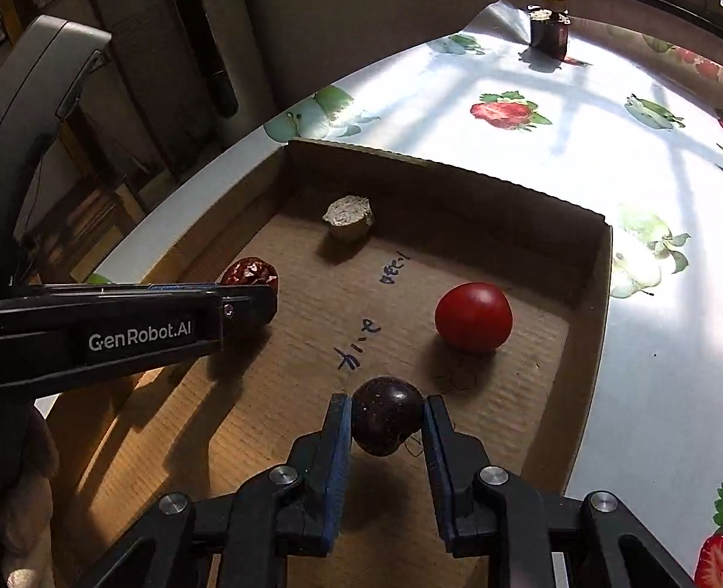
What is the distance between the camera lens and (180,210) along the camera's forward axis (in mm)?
229

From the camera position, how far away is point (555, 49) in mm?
370

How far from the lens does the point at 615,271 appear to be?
0.167m

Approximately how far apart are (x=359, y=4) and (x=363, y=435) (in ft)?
5.055

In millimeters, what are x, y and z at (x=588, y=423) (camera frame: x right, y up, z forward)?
(95, -54, 127)

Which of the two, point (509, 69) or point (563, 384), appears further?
point (509, 69)

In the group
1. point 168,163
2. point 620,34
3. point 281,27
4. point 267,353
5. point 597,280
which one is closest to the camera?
point 597,280

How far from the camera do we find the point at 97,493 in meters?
0.137

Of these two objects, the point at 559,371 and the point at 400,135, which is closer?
the point at 559,371

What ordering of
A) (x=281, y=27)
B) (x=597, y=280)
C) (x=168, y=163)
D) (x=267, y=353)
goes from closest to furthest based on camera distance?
(x=597, y=280), (x=267, y=353), (x=281, y=27), (x=168, y=163)

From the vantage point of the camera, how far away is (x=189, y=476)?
138 millimetres

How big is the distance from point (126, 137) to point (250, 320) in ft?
6.107

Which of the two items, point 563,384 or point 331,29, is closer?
point 563,384

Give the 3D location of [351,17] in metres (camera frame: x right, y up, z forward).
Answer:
(-0.059, 1.112, 1.171)

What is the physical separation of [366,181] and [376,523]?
0.177m

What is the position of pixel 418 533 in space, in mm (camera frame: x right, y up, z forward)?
(20, -88, 114)

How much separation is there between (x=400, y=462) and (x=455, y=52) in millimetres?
449

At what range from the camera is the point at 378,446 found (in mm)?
108

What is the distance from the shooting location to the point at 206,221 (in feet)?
0.640

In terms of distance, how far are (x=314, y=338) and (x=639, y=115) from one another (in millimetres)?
385

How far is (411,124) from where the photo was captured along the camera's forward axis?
0.283m

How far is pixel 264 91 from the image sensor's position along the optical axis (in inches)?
63.54

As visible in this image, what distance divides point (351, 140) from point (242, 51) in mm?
1616
